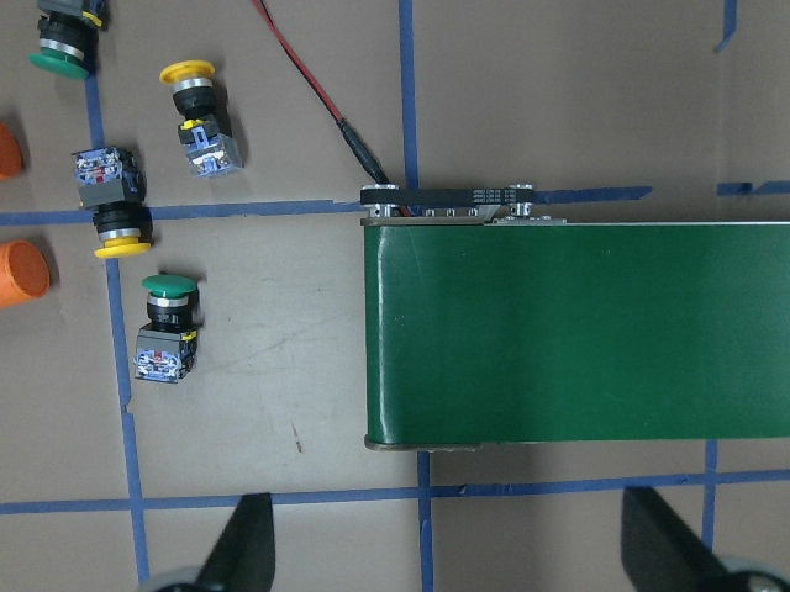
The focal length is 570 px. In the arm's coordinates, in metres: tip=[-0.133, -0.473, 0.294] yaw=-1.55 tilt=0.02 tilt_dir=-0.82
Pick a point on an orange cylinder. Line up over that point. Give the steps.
Orange cylinder: at (22, 265)
Going straight down, the gripper lands at: (413, 350)
Error right in the image ~ -0.287 m
Error up in the image ~ 0.063 m
Image right, in the arm's axes = (cos(yaw), sin(yaw)) = (cos(-1.55), sin(-1.55)) = (0.021, -1.000)
Image up, in the arm's axes = (-sin(yaw), cos(yaw)) = (1.000, 0.021)
Move = error right * image right + error up * image up = -0.287 * (0.021, -1.000) + 0.063 * (1.000, 0.021) = (0.057, 0.288) m
Goal = tip + move = (-0.133, -0.473) + (0.057, 0.288) = (-0.076, -0.185) m
Distance to move = sqrt(0.057**2 + 0.288**2) = 0.294 m
Lined up already (within 0.02 m)? 0.294 >= 0.02, so no
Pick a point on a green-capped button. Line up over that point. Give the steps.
Green-capped button: at (166, 286)
Going straight down, the gripper lands at: (413, 350)
Error right in the image ~ -0.181 m
Error up in the image ~ 0.045 m
Image right, in the arm's axes = (cos(yaw), sin(yaw)) = (cos(-1.55), sin(-1.55)) = (0.021, -1.000)
Image up, in the arm's axes = (-sin(yaw), cos(yaw)) = (1.000, 0.021)
Move = error right * image right + error up * image up = -0.181 * (0.021, -1.000) + 0.045 * (1.000, 0.021) = (0.041, 0.182) m
Goal = tip + move = (-0.133, -0.473) + (0.041, 0.182) = (-0.092, -0.291) m
Distance to move = sqrt(0.041**2 + 0.182**2) = 0.187 m
Lined up already (within 0.02 m)? 0.187 >= 0.02, so no
